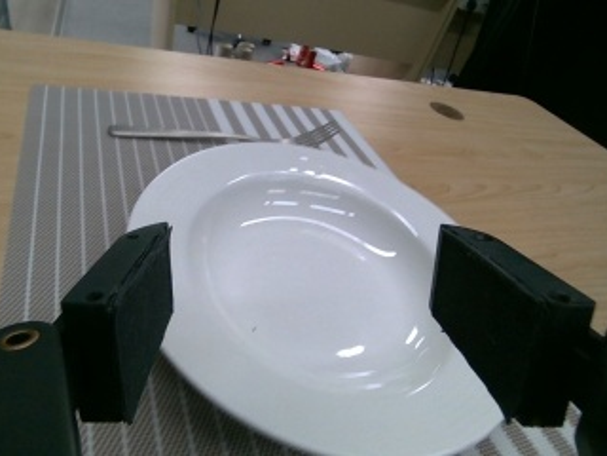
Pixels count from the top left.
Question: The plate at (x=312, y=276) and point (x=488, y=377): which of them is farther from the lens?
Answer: the plate at (x=312, y=276)

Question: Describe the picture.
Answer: A white plate sits between two black gripper fingers on a striped placemat, with a fork behind it on a wooden table.

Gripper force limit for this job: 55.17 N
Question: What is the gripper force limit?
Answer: The gripper force limit is 55.17 N.

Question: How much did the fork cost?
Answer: I can't tell the fork's price from the photo.

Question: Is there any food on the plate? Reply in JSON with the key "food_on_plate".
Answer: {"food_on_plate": false}

